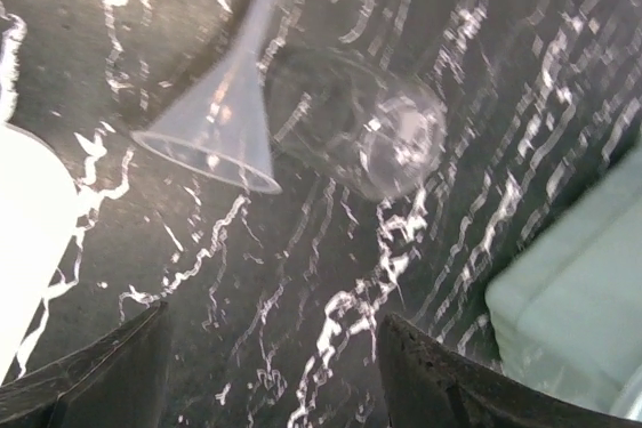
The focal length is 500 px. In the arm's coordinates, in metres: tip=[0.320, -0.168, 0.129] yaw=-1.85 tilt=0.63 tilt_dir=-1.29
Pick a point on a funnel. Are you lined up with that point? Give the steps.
Funnel: at (208, 134)
Spot straight below the gripper: (147, 188)
Gap right in the picture ≈ 0.030 m
Gap up in the picture ≈ 0.022 m
Picture right, in the arm's axes = (cos(yaw), sin(yaw)) = (cos(-1.85), sin(-1.85)) = (-0.276, -0.961)
Picture up, in the arm's axes = (-sin(yaw), cos(yaw)) = (0.961, -0.276)
Move = gap right · picture right + gap up · picture up = 0.030 · (-0.276, -0.961) + 0.022 · (0.961, -0.276) = (0.013, -0.035) m
New position = tip + move = (0.320, -0.168) + (0.013, -0.035) = (0.333, -0.203) m
Distance to move = √(0.013² + (-0.035)²) = 0.037 m
Lined up (within 0.02 m)? 0.037 ≥ 0.02, so no
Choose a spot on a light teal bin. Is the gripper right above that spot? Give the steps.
Light teal bin: at (628, 303)
Spot straight below the gripper: (147, 188)
Gap right in the picture ≈ 0.306 m
Gap up in the picture ≈ -0.121 m
Picture right, in the arm's axes = (cos(yaw), sin(yaw)) = (cos(-1.85), sin(-1.85)) = (-0.276, -0.961)
Picture up, in the arm's axes = (-sin(yaw), cos(yaw)) = (0.961, -0.276)
Move = gap right · picture right + gap up · picture up = 0.306 · (-0.276, -0.961) + (-0.121) · (0.961, -0.276) = (-0.201, -0.261) m
New position = tip + move = (0.320, -0.168) + (-0.201, -0.261) = (0.119, -0.429) m
Distance to move = √((-0.201)² + (-0.261)²) = 0.329 m
Lined up (within 0.02 m)? 0.329 ≥ 0.02, so no
